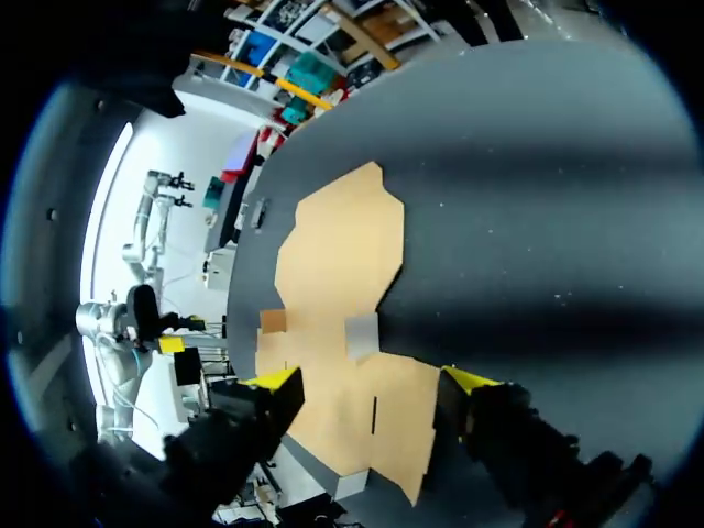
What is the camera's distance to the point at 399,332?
0.678 feet

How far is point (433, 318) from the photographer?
0.609ft

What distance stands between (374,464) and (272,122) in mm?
3724

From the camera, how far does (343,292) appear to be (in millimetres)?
267

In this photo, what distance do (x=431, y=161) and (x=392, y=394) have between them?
0.235 meters

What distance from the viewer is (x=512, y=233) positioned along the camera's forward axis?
0.148 m

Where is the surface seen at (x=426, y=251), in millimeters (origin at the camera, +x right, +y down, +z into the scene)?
(52, -28, 201)

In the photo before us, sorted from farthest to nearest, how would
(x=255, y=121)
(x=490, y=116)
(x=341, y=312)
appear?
(x=255, y=121) > (x=341, y=312) > (x=490, y=116)

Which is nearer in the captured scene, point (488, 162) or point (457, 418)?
point (457, 418)

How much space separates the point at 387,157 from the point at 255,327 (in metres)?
0.425

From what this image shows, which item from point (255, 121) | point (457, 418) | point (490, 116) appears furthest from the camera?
point (255, 121)

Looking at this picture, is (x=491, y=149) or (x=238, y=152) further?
(x=238, y=152)

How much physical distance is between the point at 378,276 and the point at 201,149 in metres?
3.395

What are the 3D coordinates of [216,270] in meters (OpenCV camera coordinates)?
(-1.804, -0.146, 2.306)

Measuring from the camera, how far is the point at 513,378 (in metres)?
0.131

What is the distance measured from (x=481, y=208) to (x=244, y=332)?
22.34 inches

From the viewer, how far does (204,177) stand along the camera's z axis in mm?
2197

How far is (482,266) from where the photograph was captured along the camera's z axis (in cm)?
16.3

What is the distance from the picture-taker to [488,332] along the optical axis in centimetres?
15.2

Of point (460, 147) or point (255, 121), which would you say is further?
point (255, 121)

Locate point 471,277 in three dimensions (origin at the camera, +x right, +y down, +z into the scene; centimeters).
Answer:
(8.1, -0.4, 16.8)

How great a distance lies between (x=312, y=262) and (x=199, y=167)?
3.146m

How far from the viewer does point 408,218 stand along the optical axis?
220 millimetres
